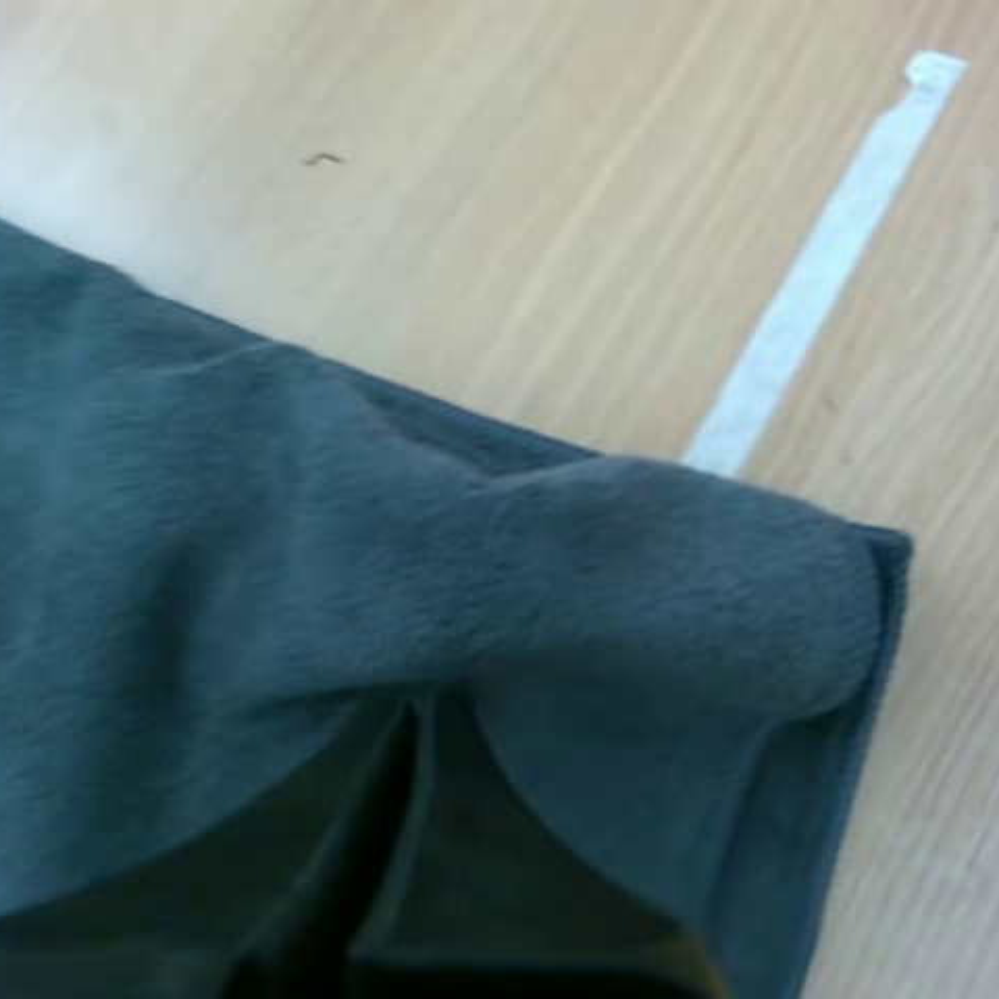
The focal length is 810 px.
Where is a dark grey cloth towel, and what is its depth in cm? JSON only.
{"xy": [142, 531], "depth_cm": 16.5}
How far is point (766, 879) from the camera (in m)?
0.143
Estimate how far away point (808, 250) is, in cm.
18.6
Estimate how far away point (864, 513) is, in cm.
16.9
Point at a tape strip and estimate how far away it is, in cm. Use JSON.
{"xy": [744, 406], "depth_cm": 17.9}
